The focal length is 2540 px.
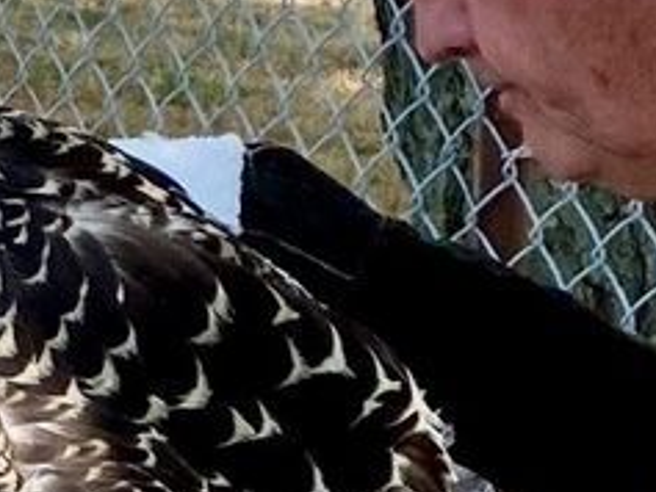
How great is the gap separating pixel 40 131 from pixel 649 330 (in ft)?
5.70

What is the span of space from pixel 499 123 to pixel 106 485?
1.47 m

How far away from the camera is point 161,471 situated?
3.21 metres

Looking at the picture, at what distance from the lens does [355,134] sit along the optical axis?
940cm

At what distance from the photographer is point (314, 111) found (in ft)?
31.7

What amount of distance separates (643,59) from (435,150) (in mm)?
3130

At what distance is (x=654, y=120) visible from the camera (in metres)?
2.12

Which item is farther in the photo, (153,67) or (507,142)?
(153,67)

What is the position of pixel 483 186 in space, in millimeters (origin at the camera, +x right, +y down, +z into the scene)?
(279, -107, 4555)

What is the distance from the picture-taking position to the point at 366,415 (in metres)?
3.28

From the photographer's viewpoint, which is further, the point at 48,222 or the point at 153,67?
the point at 153,67

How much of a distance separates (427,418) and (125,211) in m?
0.56

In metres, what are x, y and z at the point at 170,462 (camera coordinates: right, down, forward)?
(-0.20, 0.27, 3.22)

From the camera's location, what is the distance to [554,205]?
189 inches

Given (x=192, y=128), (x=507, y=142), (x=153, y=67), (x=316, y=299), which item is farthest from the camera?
(x=153, y=67)

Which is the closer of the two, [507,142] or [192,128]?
[507,142]

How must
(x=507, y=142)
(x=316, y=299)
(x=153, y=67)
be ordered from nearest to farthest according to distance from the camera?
(x=316, y=299), (x=507, y=142), (x=153, y=67)

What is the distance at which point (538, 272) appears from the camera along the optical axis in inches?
194

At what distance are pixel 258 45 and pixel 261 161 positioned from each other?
1.79m

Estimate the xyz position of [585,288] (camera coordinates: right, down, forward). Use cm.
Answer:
(52, 9, 510)

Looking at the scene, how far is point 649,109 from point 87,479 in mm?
1286

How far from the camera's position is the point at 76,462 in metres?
3.22

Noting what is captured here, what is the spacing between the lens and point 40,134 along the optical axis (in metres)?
3.83
